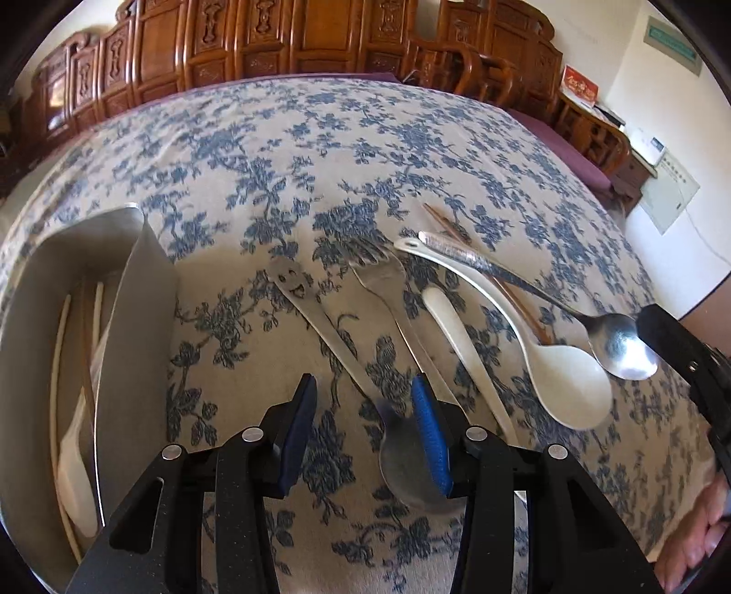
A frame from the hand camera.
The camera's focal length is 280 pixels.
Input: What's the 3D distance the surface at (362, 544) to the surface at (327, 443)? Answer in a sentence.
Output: As the crow flies, the surface at (362, 544) to the surface at (327, 443) is 53 mm.
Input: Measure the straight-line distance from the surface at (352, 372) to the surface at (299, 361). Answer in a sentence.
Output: In the real scene, the surface at (352, 372) and the surface at (299, 361) are separated by 27 mm, point to point.
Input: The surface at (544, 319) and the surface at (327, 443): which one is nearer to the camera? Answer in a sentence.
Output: For the surface at (544, 319) versus the surface at (327, 443), closer to the camera is the surface at (327, 443).
